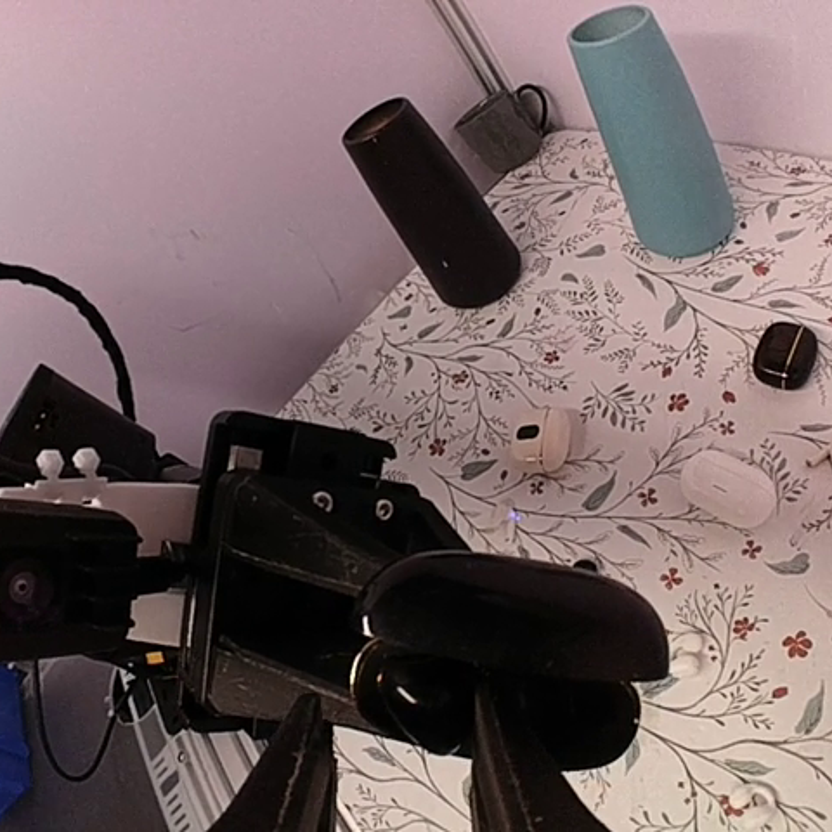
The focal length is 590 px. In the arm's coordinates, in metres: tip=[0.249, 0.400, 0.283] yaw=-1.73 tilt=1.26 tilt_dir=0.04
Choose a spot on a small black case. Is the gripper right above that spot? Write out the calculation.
Small black case: pixel (784, 356)
Spot straight below the gripper: (408, 718)
Gap right in the picture ≈ 0.164 m
Gap up in the picture ≈ 0.237 m
Picture right, in the arm's axes = (cos(yaw), sin(yaw)) = (cos(-1.73), sin(-1.73)) = (-0.159, -0.987)
Picture up, in the arm's axes = (-sin(yaw), cos(yaw)) = (0.987, -0.159)
Move = gap right × picture right + gap up × picture up = 0.164 × (-0.159, -0.987) + 0.237 × (0.987, -0.159) = (0.208, -0.200) m
Goal = tip + move = (0.249, 0.400) + (0.208, -0.200) = (0.457, 0.200) m
Distance to move = √(0.208² + (-0.200)²) = 0.289 m
Lined up (within 0.02 m)? 0.289 ≥ 0.02, so no
